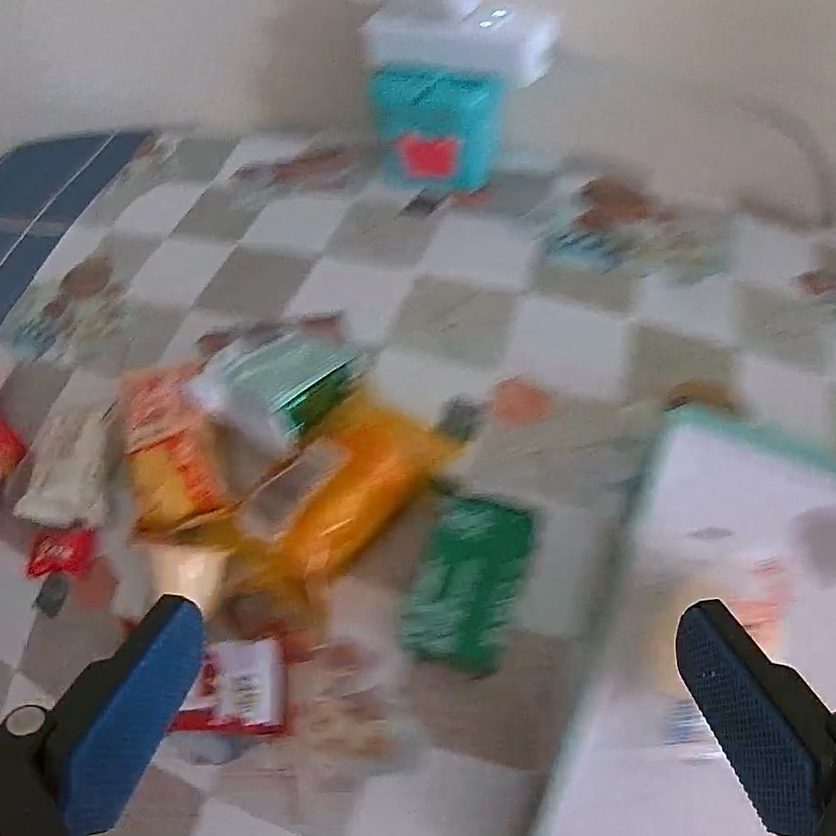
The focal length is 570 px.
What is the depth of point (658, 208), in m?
0.359
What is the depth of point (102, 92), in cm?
42.9
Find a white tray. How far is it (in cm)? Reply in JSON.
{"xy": [797, 614], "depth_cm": 22.5}
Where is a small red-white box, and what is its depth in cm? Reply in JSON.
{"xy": [240, 684], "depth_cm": 20.6}
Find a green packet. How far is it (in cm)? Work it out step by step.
Pixel: (467, 585)
Endpoints: (419, 566), (519, 598)
Apparent size = sqrt((519 - 419)**2 + (598 - 566)**2) = 105 px
Real size ~ 4.2 cm
Depth = focal length * real size / apparent size = 570 * 4.2 / 105 = 22.8 cm
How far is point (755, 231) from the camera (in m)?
0.345
